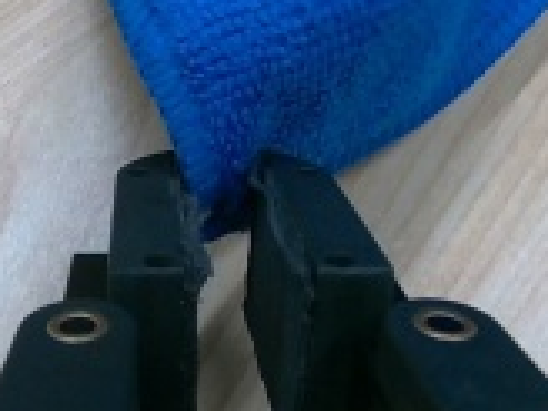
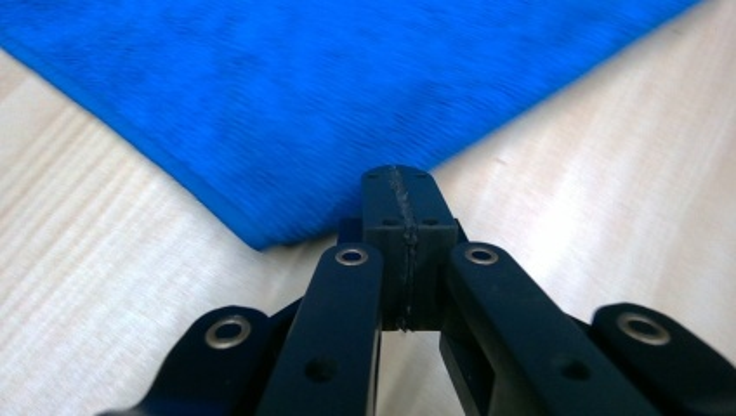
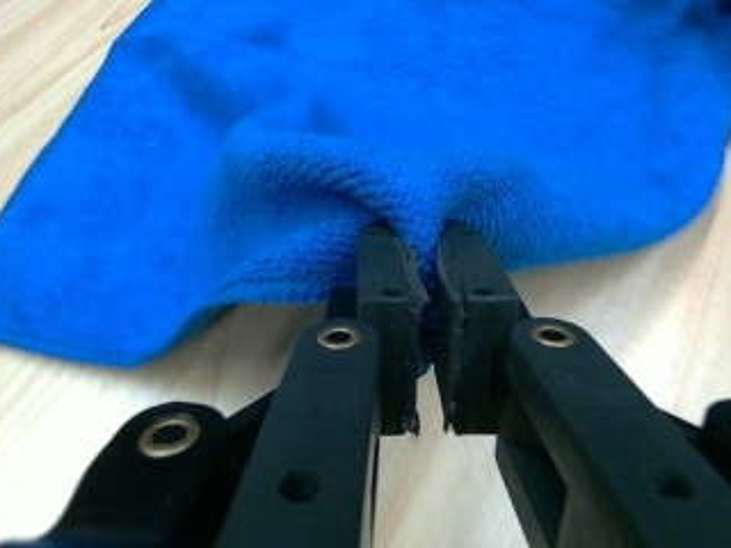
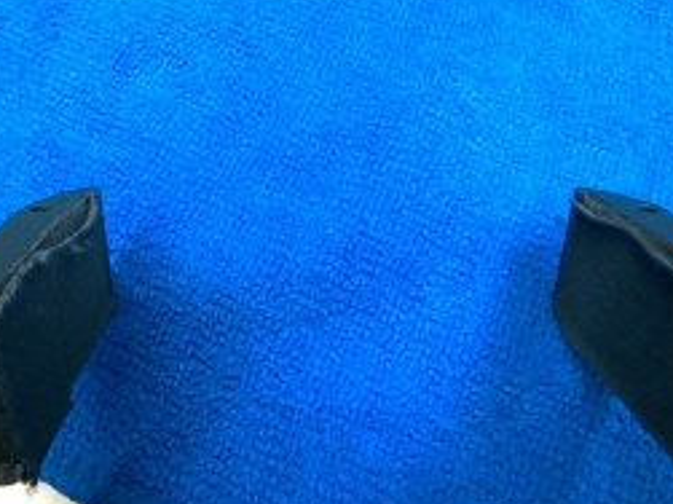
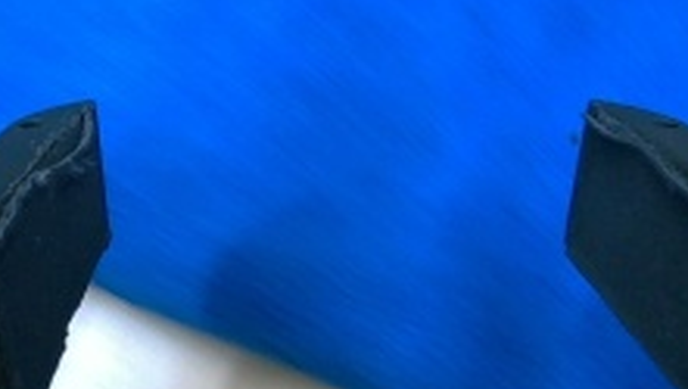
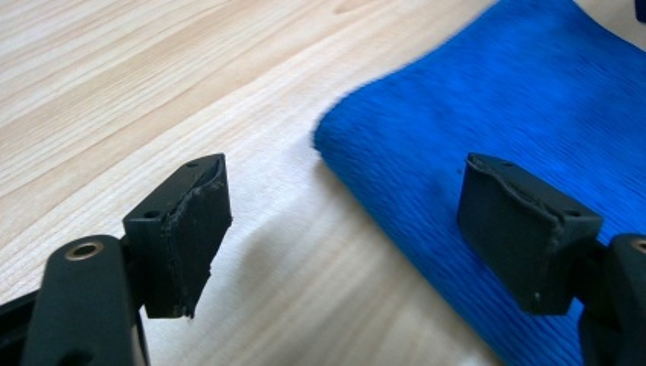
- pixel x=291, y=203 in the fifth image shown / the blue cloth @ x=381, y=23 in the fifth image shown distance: 48mm
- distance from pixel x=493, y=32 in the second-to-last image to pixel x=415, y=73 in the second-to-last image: 21mm
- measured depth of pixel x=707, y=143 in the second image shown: 133mm
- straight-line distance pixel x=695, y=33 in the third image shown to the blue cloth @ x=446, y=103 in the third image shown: 131mm
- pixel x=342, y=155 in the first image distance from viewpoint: 125mm
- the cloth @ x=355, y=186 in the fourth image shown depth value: 141mm
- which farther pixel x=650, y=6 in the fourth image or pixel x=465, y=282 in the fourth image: pixel x=650, y=6 in the fourth image
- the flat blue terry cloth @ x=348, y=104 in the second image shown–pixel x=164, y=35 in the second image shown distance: 77mm
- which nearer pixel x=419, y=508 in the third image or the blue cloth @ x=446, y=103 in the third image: pixel x=419, y=508 in the third image
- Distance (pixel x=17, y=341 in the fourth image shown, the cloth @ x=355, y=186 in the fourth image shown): 87mm
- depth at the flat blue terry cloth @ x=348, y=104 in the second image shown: 134mm
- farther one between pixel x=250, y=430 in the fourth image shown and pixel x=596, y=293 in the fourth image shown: pixel x=250, y=430 in the fourth image shown
